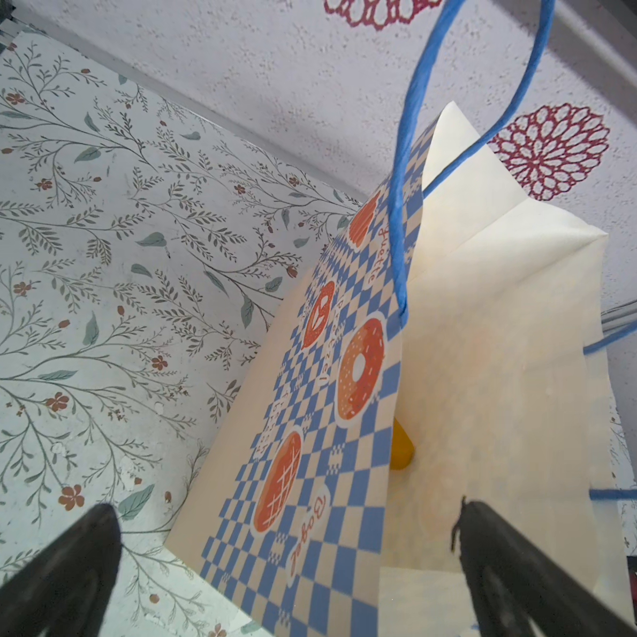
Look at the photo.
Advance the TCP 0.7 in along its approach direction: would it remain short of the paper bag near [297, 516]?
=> Yep
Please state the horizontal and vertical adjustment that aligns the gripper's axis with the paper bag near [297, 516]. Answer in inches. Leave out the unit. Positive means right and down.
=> 0.1, 1.9
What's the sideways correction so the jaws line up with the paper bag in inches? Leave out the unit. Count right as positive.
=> 0.1
